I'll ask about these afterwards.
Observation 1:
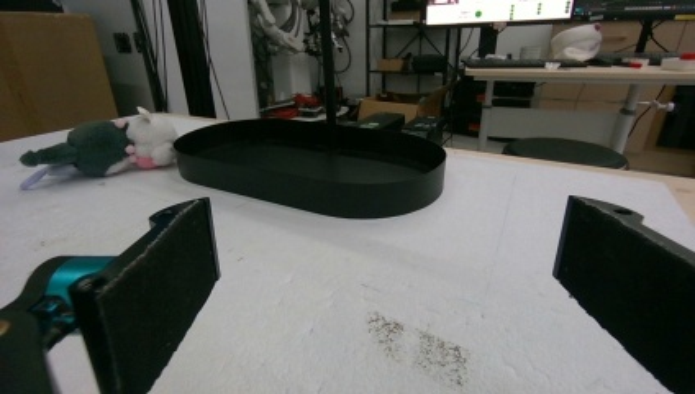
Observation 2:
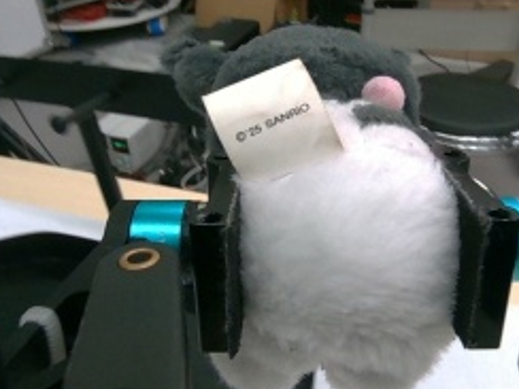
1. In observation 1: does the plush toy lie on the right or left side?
left
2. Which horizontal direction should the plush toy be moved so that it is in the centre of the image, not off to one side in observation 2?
left
